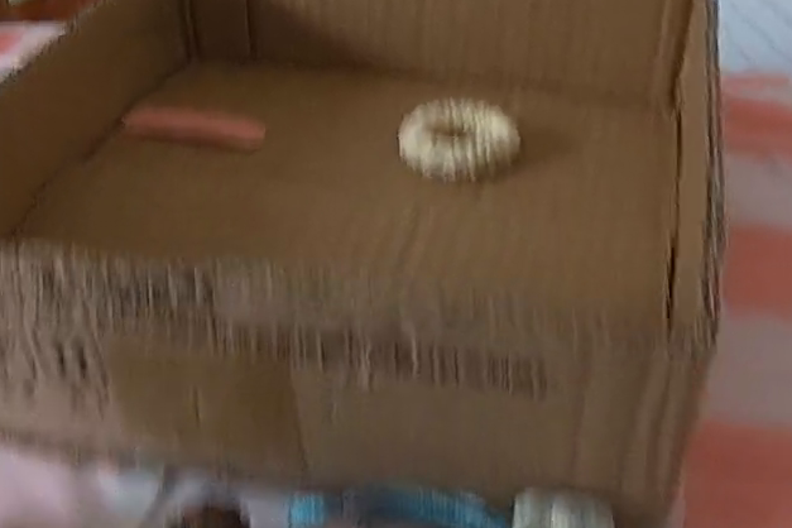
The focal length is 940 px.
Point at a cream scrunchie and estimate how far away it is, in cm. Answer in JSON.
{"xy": [460, 138], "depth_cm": 36.7}
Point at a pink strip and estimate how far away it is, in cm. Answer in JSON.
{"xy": [197, 125], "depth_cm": 37.7}
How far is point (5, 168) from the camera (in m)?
0.309
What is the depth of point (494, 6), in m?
0.399
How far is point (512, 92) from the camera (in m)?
0.421
